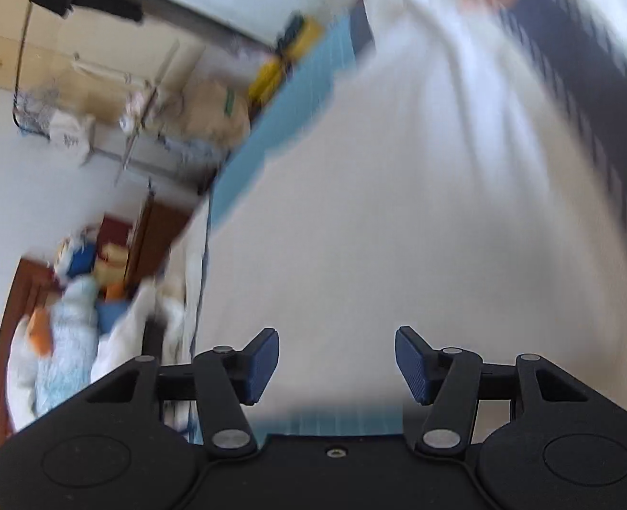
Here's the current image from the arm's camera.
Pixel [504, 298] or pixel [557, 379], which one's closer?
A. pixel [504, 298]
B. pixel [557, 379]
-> B. pixel [557, 379]
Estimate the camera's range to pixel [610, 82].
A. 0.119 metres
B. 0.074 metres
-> A. 0.119 metres
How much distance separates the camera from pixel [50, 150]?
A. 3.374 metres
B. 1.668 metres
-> B. 1.668 metres
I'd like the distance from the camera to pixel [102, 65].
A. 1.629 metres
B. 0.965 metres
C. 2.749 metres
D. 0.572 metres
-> A. 1.629 metres
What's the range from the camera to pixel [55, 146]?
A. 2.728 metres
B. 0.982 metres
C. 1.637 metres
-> C. 1.637 metres
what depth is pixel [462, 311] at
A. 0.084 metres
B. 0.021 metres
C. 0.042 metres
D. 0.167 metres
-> D. 0.167 metres
